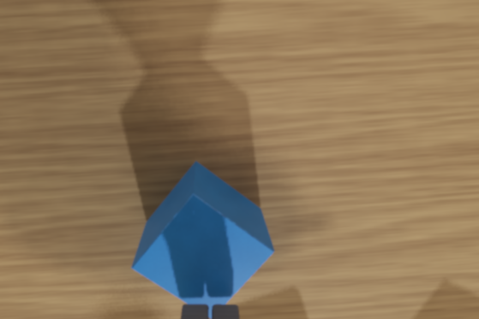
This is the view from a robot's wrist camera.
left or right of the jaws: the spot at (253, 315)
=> right
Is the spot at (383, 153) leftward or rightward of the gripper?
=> right
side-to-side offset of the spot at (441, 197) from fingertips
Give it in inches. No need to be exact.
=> right 4 in
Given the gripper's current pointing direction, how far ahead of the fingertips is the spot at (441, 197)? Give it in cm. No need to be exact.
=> around 4 cm
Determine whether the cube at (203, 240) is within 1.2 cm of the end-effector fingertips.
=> no
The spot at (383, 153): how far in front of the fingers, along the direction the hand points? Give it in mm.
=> around 42 mm
